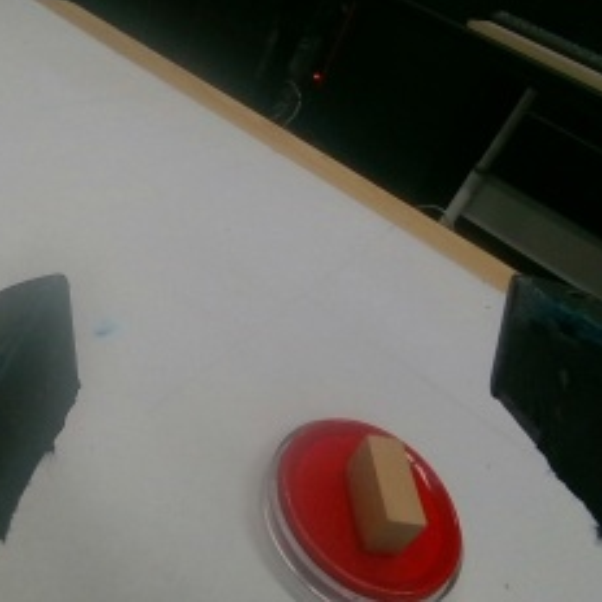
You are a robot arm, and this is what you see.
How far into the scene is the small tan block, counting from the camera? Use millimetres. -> 186 millimetres
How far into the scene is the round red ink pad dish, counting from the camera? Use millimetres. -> 190 millimetres
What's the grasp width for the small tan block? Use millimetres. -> 24 millimetres
